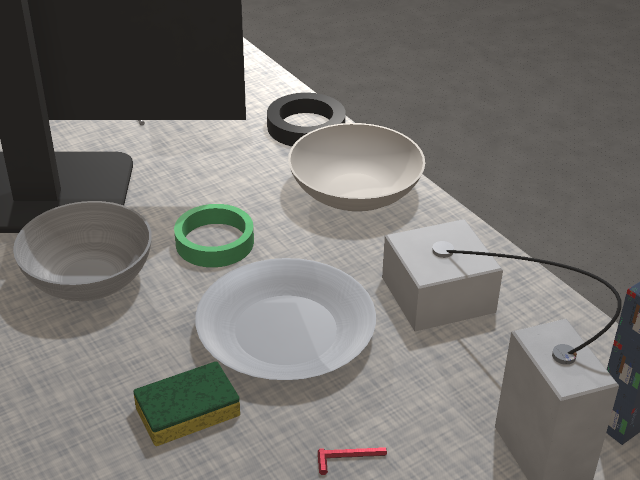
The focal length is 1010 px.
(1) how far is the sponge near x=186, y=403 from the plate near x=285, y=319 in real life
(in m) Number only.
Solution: 0.174
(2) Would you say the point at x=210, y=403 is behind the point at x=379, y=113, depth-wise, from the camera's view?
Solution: no
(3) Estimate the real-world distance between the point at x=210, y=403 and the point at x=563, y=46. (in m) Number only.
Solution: 2.361
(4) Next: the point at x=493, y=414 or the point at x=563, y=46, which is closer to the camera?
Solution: point at x=493, y=414
